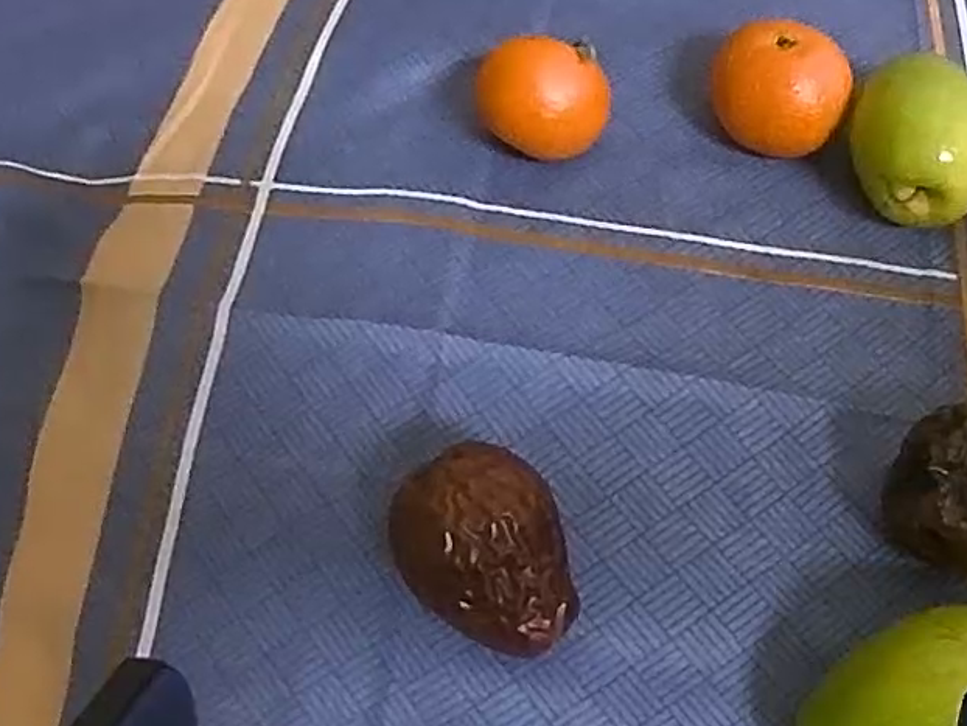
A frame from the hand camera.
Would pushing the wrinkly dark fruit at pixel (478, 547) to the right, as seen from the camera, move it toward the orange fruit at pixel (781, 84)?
yes

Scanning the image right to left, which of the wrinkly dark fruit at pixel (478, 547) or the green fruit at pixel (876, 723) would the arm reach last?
the wrinkly dark fruit

